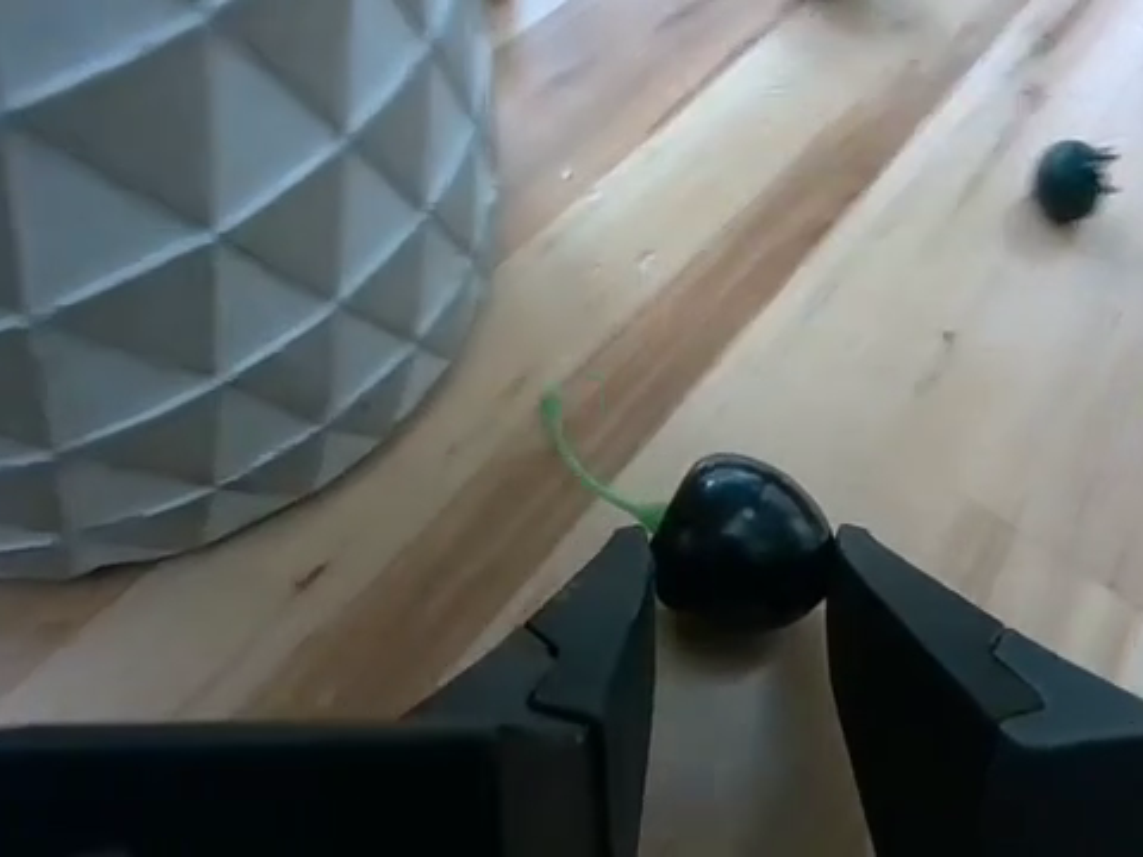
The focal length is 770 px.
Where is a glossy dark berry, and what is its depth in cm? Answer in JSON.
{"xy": [1070, 186], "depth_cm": 15.4}
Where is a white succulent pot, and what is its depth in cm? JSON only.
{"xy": [208, 182], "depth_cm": 7.1}
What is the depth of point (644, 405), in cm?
13.2
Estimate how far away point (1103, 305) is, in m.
0.152
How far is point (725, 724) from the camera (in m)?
0.107
